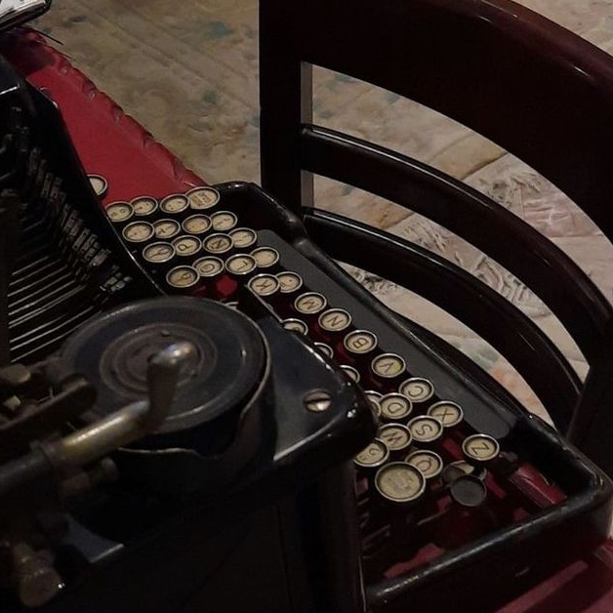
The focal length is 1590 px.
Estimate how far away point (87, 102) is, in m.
0.82
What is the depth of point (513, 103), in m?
0.66
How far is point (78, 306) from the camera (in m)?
0.60
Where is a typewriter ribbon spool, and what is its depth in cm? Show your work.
Pixel: (200, 389)
Edge pixels: (104, 313), (251, 458)
Apparent size = sqrt((251 - 104)**2 + (458 - 313)**2) = 206 px
Real size ~ 6.2 cm
Depth = focal length * real size / apparent size = 1590 * 6.2 / 206 = 47.9 cm
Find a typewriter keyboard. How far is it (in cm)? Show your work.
Pixel: (406, 386)
Edge pixels: (133, 198), (519, 522)
Apparent size = sqrt((519 - 133)**2 + (522 - 198)**2) = 504 px
Real size ~ 20.4 cm
Depth = focal length * real size / apparent size = 1590 * 20.4 / 504 = 64.4 cm
